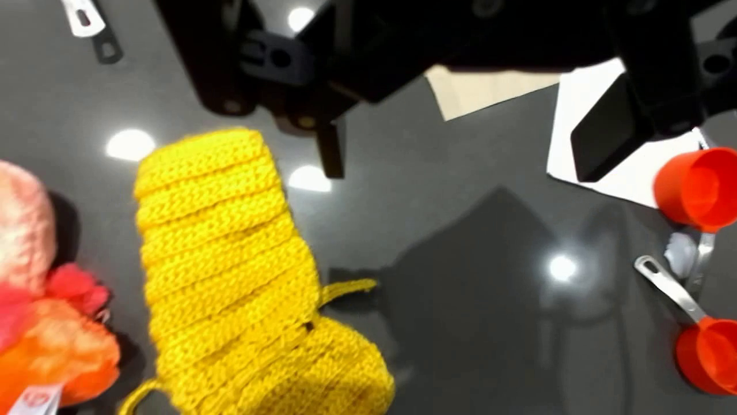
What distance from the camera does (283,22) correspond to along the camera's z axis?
0.975 ft

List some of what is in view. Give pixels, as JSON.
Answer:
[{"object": "yellow knitted cloth", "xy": [230, 260]}]
